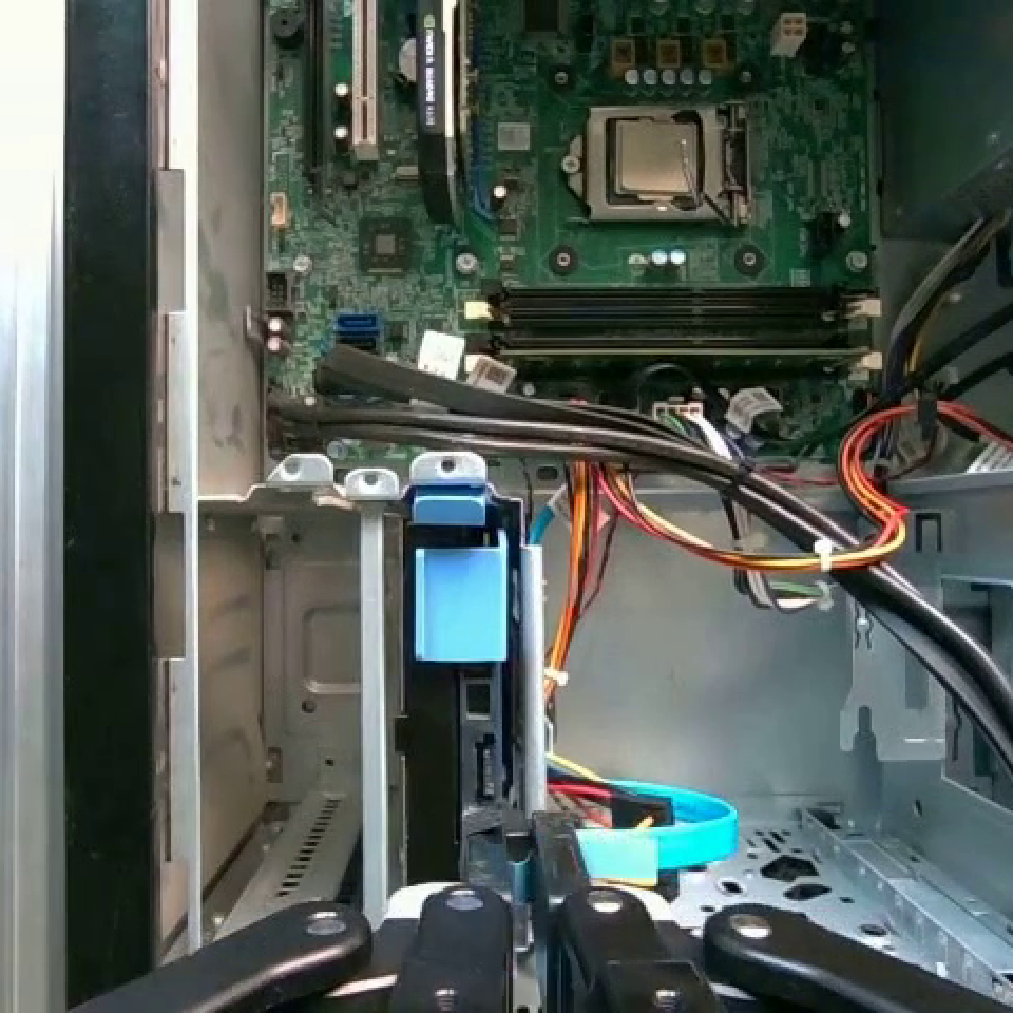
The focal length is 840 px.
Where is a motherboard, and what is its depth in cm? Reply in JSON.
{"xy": [598, 195], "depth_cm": 33.2}
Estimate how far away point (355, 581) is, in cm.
34.7
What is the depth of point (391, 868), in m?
0.196
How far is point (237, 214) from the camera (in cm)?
30.2
